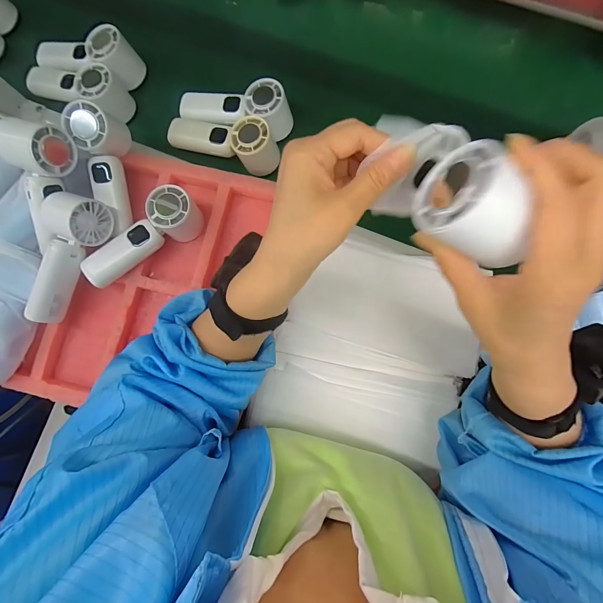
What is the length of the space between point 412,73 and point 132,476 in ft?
1.914

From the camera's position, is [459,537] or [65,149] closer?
[459,537]

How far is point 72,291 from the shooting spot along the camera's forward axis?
0.403 m

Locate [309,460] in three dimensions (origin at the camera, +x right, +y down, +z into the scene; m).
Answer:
(0.007, 0.142, 0.289)

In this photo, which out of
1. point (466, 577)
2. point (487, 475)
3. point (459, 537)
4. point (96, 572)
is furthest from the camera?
point (487, 475)

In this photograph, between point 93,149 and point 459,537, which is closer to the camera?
point 459,537

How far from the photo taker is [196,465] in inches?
8.64

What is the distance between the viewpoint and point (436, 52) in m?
0.456

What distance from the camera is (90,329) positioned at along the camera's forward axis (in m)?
0.432

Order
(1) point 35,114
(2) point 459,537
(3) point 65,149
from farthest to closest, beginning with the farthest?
(1) point 35,114
(3) point 65,149
(2) point 459,537

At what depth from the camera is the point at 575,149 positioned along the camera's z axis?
6.39 inches

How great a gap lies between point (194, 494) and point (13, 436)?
0.786 m

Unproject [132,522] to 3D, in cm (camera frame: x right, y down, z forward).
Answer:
(-8.9, 11.7, 17.2)

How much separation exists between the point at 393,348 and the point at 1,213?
49.9 cm

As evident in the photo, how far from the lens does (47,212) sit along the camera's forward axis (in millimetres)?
381

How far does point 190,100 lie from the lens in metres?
0.449

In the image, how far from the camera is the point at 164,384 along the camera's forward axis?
0.956ft

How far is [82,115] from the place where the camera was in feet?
1.254

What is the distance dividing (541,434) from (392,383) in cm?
16.8

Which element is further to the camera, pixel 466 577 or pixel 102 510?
pixel 466 577

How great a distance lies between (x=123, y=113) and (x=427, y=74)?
0.436 m

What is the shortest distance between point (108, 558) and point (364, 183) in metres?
0.245

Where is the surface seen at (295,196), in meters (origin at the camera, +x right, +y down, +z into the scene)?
(-0.004, -0.068, 0.210)
